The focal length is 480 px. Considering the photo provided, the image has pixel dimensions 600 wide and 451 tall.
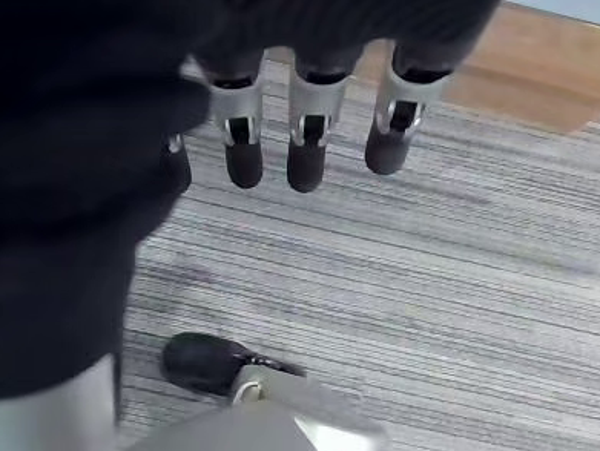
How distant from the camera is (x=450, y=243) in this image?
27.37 inches

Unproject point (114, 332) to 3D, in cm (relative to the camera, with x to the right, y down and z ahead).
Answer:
(-2.4, 1.4, 6.0)

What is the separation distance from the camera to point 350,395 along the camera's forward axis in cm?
61.3

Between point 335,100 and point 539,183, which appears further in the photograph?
point 539,183

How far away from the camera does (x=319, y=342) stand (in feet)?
2.05

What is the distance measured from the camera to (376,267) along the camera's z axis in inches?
26.30

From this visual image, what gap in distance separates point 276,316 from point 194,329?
0.11m

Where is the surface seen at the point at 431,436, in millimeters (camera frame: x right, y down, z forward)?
(163, 264, 620)

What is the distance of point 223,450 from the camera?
20.5 centimetres

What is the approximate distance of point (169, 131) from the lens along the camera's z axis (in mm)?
57

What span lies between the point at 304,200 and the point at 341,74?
52.4 centimetres

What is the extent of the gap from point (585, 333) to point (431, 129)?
13.58 inches

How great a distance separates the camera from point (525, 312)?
694 millimetres

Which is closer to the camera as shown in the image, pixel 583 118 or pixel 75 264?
pixel 75 264

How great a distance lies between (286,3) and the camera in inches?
3.04

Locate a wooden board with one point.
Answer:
(567, 94)

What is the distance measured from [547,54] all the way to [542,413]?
0.45 metres

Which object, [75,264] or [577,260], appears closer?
[75,264]
